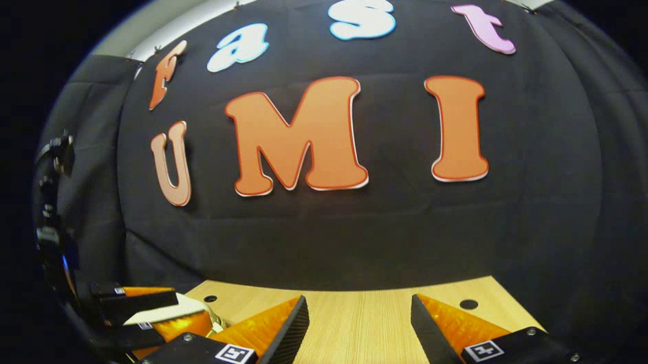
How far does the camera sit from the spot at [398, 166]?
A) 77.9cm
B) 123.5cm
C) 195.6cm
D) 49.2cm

D

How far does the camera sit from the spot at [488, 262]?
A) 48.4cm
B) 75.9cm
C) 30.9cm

A

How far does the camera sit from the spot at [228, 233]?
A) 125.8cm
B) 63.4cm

B

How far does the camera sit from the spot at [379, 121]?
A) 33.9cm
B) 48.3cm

B

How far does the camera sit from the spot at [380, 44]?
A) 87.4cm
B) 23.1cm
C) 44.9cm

C

